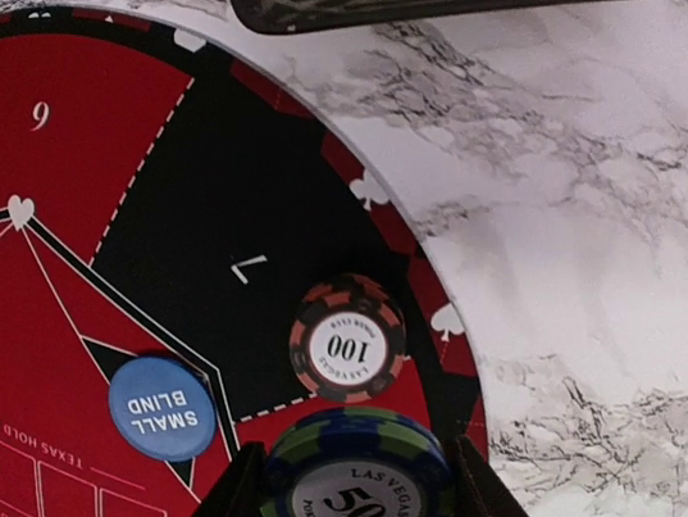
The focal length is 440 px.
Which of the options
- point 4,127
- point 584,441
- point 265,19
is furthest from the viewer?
point 584,441

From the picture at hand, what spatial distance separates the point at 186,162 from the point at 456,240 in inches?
4.33

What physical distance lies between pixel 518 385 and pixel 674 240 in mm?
106

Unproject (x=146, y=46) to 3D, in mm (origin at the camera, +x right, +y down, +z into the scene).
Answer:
(-82, -87, 157)

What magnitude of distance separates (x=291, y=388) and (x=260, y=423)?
2.1 cm

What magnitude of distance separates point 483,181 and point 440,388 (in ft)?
0.278

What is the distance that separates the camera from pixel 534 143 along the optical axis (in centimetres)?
16.8

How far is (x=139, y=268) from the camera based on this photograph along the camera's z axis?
0.540 feet

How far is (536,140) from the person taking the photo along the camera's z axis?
0.550 ft

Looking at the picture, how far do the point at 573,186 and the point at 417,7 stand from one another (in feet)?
0.323

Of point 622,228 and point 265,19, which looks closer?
point 265,19

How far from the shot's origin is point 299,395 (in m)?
0.171

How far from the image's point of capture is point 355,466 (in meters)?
0.075

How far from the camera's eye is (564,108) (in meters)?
0.167

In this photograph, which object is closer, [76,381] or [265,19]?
[265,19]

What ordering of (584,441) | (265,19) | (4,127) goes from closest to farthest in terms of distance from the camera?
(265,19) < (4,127) < (584,441)

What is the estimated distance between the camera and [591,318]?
0.576 feet

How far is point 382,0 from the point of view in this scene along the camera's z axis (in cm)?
14.2

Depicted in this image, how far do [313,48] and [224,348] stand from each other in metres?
0.124

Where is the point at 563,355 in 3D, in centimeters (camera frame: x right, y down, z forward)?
(9.6, 4.4, 17.6)

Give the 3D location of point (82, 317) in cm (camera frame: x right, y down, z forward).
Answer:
(-11.1, 2.6, 16.6)

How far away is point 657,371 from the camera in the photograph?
0.180 metres

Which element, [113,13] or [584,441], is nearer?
[113,13]
